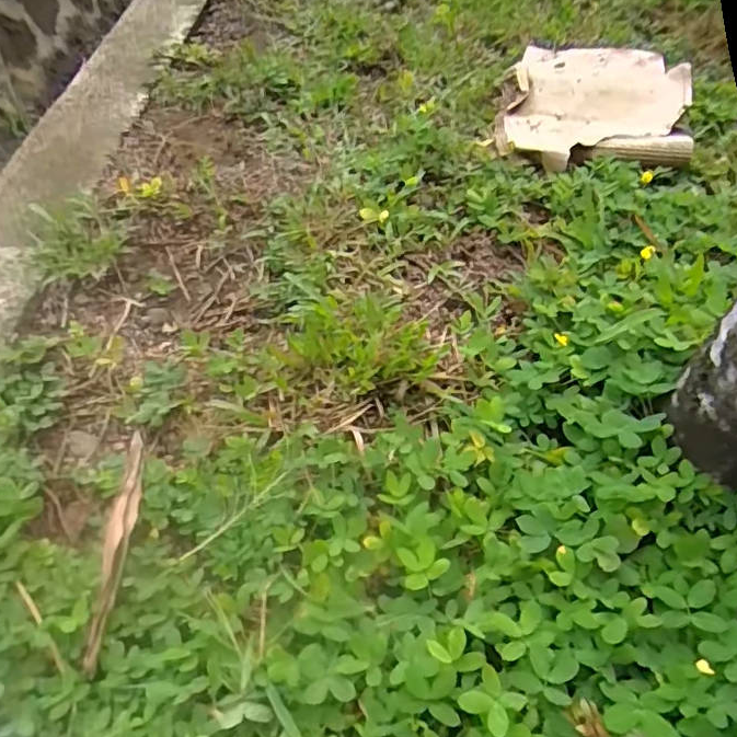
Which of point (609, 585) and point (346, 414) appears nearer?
point (609, 585)

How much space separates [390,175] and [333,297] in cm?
26.0

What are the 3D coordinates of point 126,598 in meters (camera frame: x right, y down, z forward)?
(-0.215, 0.204, 0.547)

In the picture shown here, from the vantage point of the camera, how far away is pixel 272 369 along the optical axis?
2.334 ft

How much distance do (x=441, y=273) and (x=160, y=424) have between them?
0.410 m

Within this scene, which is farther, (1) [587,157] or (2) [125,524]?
(1) [587,157]

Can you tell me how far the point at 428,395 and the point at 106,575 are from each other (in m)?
0.369

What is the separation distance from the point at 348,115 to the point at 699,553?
2.844 feet

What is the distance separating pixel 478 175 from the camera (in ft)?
3.002

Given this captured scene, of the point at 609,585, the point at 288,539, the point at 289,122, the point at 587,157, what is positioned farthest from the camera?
the point at 289,122

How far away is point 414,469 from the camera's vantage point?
0.589 meters

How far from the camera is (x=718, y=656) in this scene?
448 millimetres

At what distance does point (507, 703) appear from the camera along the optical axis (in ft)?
1.437

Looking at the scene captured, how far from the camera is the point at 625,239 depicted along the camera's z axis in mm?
815

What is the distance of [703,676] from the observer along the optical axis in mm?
441

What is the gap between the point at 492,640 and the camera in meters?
0.481

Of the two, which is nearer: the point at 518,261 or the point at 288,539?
the point at 288,539

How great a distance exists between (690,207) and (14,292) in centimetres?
89.9

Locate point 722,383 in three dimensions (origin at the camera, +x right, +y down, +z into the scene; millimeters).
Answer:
(281, 12, 485)

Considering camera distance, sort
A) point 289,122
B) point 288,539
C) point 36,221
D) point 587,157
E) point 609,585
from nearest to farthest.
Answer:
1. point 609,585
2. point 288,539
3. point 36,221
4. point 587,157
5. point 289,122

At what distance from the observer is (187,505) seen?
1.933ft

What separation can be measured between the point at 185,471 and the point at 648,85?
3.419ft

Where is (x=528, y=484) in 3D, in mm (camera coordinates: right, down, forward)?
(149, 108, 573)
